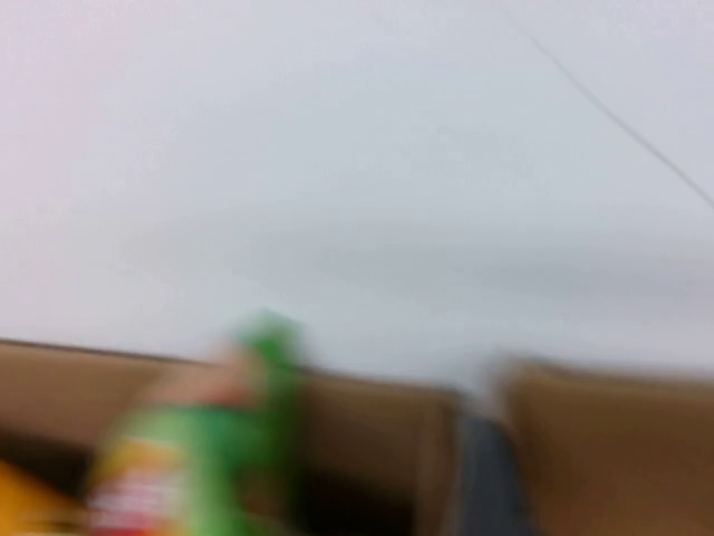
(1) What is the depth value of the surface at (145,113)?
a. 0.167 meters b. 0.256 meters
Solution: b. 0.256 meters
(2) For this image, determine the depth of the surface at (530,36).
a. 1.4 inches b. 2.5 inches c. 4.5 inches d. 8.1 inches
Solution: d. 8.1 inches
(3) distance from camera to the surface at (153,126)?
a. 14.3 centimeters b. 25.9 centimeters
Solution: b. 25.9 centimeters
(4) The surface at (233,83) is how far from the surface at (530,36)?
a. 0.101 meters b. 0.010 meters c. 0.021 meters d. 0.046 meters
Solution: a. 0.101 meters
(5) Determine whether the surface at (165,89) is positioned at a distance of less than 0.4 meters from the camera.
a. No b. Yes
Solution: b. Yes
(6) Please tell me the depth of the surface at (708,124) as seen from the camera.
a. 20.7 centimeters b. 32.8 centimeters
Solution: a. 20.7 centimeters
